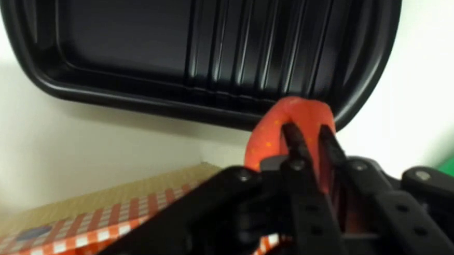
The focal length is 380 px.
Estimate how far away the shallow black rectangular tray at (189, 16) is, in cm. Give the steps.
Actual size: about 25.3 cm
Opposite edges: (4, 21), (397, 21)
Size in pixels = 397 - 4 = 393 px
Depth = focal length * actual size / size in pixels = 380 * 25.3 / 393 = 24.5 cm
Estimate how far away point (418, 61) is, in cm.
26.0
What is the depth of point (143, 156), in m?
0.312
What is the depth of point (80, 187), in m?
0.328
